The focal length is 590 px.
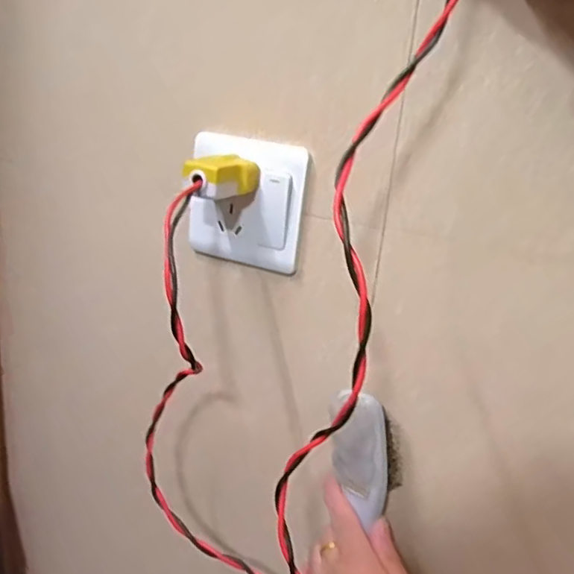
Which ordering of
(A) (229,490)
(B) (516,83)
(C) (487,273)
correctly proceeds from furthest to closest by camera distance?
(A) (229,490) > (C) (487,273) > (B) (516,83)

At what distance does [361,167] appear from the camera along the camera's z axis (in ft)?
1.20

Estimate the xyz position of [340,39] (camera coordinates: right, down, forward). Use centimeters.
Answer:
(3.2, -15.1, 35.7)

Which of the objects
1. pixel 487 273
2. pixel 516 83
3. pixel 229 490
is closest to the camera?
pixel 516 83

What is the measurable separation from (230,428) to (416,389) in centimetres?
15.9

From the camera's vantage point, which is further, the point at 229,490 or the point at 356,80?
the point at 229,490

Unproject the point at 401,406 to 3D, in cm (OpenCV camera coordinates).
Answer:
(7.8, 8.2, 40.1)

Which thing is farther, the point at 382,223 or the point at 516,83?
the point at 382,223

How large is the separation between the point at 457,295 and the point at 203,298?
187 mm

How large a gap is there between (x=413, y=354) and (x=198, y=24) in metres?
0.27

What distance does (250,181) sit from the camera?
0.38 meters

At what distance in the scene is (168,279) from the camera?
0.33 meters

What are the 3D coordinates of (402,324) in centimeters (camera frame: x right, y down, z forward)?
(7.6, 2.5, 38.6)

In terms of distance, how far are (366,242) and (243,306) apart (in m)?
0.11

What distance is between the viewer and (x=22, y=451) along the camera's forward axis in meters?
0.60

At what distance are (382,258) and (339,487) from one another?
162 mm

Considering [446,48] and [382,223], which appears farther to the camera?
[382,223]

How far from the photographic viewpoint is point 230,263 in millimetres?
426

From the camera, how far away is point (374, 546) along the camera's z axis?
0.39 m

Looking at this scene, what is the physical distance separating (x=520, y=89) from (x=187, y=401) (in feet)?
1.10

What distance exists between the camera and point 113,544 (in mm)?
618

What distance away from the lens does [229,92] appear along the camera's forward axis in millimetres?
398

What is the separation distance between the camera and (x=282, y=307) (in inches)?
16.59
